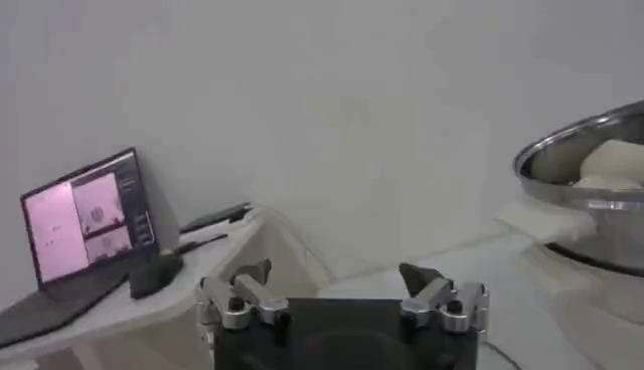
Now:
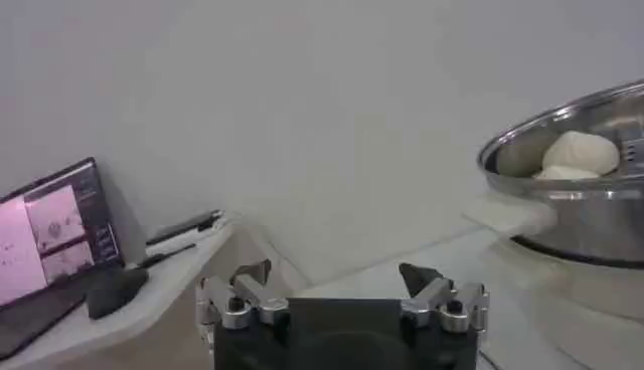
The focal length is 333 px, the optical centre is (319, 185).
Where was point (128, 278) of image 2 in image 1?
[164, 262]
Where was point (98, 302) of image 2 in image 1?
[138, 283]
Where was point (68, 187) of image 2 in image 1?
[111, 175]
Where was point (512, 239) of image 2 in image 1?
[547, 246]
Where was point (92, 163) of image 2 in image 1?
[132, 153]
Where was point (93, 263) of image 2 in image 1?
[130, 247]
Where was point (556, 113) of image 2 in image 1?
[598, 120]
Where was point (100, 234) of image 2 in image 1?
[138, 221]
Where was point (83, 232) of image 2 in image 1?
[122, 218]
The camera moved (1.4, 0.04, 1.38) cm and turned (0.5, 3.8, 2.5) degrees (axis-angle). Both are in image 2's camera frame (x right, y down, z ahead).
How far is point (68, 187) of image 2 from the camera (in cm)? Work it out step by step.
Same point in image 1: (111, 175)
Lens distortion: small
Without the rotation = (111, 175) rotated by (-0.5, -3.8, -2.5) degrees = (79, 188)
Parallax in x = 79 − 68 = 11 px
Pixels from centre = 79 − 319 = -240 px
Depth = (focal length × move right − pixels from centre × move ahead) ÷ parallax = (333 × 1.4 − (-240) × 1.38) ÷ 11 = (466.2 − (-331.2)) ÷ 11 = 797.4 ÷ 11 = 72.5 cm
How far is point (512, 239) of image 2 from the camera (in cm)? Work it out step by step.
Same point in image 1: (547, 246)
Lens distortion: small
Without the rotation = (547, 246) rotated by (-0.5, -3.8, -2.5) degrees = (519, 237)
Parallax in x = 519 − 512 = 7 px, too small to triangulate
Estimated depth ≈ 34.0 cm
